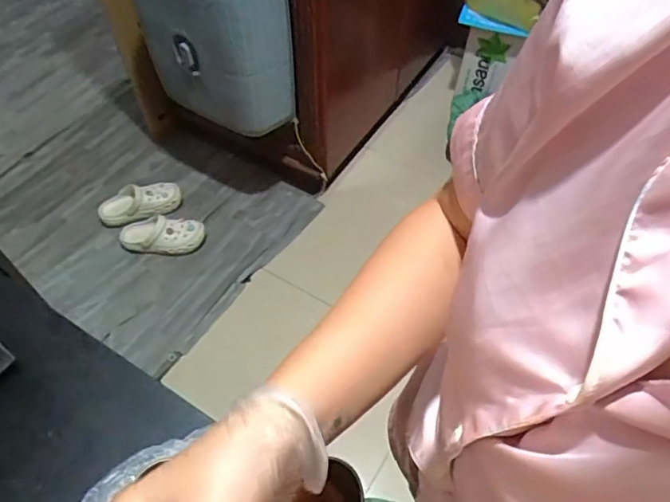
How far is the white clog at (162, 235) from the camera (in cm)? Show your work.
Edges: (120, 232), (204, 239)
Actual size ≈ 25.3 cm
Size in pixels = √((204 - 120)² + (239 - 232)²) = 84 px
Focal length ≈ 540 px
Distance from the camera = focal length × actual size / size in pixels = 540 × 25.3 / 84 = 162.6 cm
